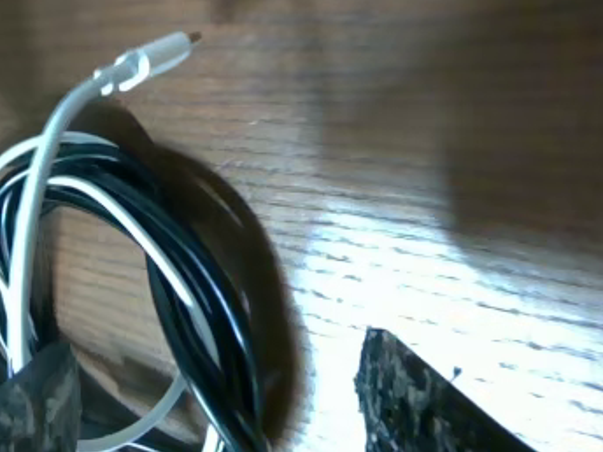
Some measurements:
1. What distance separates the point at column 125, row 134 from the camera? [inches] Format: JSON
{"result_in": 5.9}
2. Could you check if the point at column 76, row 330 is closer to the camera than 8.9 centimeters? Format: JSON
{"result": false}
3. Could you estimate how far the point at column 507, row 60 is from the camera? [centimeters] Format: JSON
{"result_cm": 10.7}
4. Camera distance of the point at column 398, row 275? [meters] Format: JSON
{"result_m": 0.126}
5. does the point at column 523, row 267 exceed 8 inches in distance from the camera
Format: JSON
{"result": false}
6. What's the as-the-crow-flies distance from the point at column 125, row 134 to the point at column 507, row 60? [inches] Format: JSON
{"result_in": 3.7}
